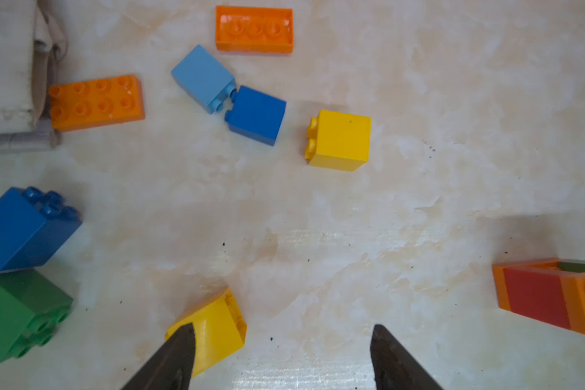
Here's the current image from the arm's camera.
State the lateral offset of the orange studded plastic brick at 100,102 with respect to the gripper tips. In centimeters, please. left: 13.8
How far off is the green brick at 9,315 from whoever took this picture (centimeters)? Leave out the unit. 14.9
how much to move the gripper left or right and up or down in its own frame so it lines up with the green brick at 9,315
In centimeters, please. left: 16.4, down: 4.0
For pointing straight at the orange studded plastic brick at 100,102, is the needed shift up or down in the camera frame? up
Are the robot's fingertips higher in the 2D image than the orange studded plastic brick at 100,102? no
